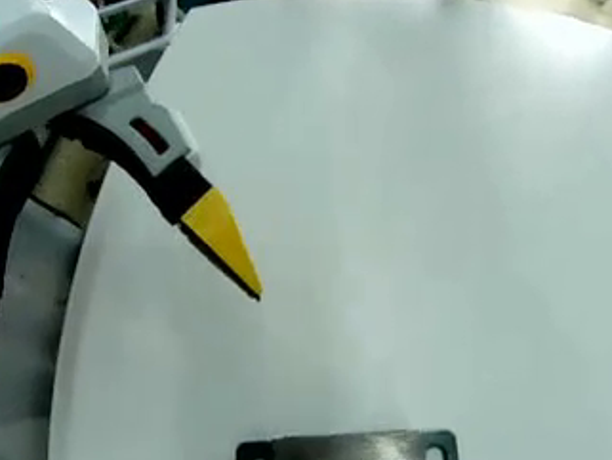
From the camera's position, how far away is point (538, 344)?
0.249 metres

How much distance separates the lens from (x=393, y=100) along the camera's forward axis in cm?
41.7

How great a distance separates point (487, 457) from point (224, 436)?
0.172 m

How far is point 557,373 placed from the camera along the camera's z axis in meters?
0.235

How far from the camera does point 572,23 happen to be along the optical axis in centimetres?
57.7

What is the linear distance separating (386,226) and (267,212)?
3.82 inches

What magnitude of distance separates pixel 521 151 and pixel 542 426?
0.267 meters

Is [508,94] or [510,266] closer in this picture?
[510,266]

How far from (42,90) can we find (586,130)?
1.653 ft

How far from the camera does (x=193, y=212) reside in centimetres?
16.7

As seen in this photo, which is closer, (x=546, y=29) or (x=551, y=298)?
(x=551, y=298)

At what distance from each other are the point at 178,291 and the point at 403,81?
13.04 inches

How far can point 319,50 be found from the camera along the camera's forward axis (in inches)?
19.27

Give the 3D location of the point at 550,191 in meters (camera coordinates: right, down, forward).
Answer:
(0.226, -0.044, 0.332)

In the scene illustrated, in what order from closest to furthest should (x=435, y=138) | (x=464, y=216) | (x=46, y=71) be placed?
(x=46, y=71) < (x=464, y=216) < (x=435, y=138)

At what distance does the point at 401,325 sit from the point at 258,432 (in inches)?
4.77

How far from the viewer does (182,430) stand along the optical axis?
237 mm

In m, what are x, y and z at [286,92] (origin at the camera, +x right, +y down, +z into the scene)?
(-0.023, -0.154, 0.436)

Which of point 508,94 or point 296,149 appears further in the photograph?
point 508,94

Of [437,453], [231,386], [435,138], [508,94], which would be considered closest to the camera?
[437,453]

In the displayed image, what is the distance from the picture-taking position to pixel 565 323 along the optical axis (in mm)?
256

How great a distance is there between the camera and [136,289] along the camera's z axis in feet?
0.998

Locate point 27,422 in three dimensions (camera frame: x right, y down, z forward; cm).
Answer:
(-23.7, 14.3, 24.9)
